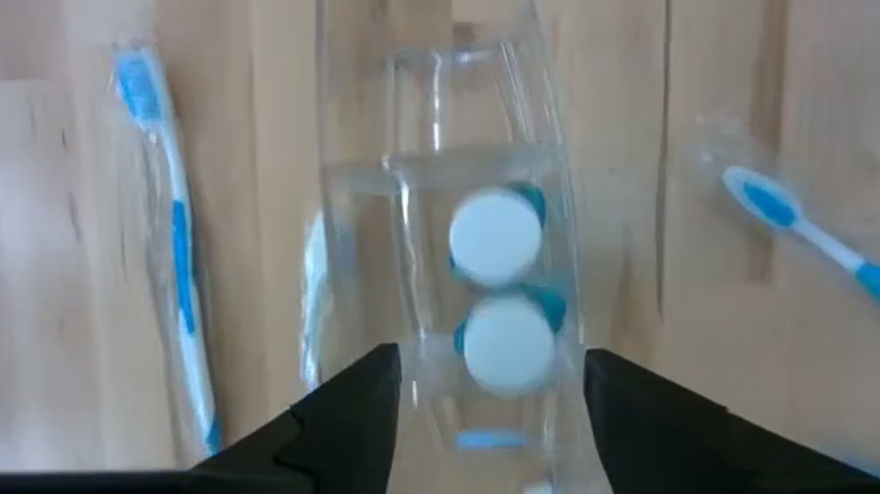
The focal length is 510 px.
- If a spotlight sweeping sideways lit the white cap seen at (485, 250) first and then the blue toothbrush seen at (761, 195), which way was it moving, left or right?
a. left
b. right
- b.
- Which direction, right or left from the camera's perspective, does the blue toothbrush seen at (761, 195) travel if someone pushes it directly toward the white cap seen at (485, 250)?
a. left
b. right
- a.
